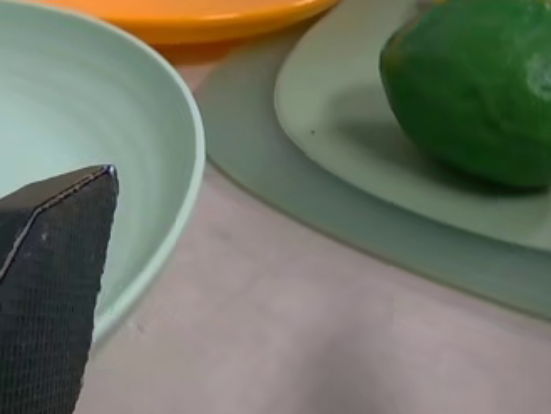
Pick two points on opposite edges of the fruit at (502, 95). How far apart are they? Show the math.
Physical size ≈ 4.9 cm
Edge pixels: (465, 171), (549, 2)
Apparent size = √((549 - 465)² + (171 - 2)²) = 189 px
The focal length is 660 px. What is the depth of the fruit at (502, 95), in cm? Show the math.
Depth = focal length · physical size / apparent size = 660 · 4.9 / 189 = 17.1 cm
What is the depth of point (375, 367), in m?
0.137
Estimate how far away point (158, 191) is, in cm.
16.6
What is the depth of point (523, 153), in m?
0.165
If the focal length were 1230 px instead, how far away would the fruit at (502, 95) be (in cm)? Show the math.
Depth = focal length · physical size / apparent size = 1230 · 4.9 / 189 = 31.9 cm
